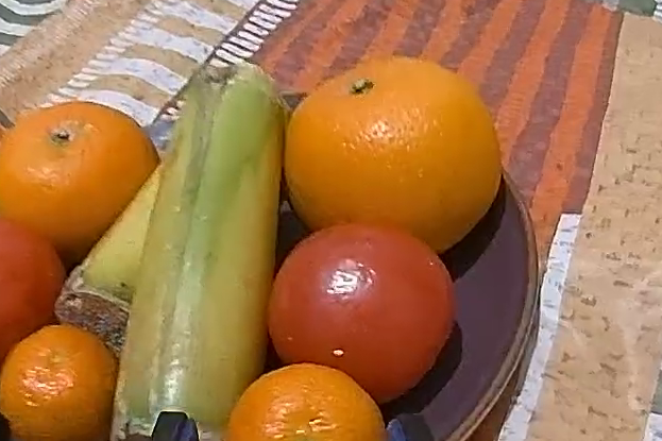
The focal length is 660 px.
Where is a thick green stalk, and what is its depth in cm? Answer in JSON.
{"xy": [210, 253], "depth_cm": 16.0}
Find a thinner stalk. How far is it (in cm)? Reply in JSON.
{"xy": [120, 253], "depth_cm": 18.9}
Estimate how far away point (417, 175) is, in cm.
17.1
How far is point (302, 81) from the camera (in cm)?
28.5
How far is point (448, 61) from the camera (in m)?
0.27
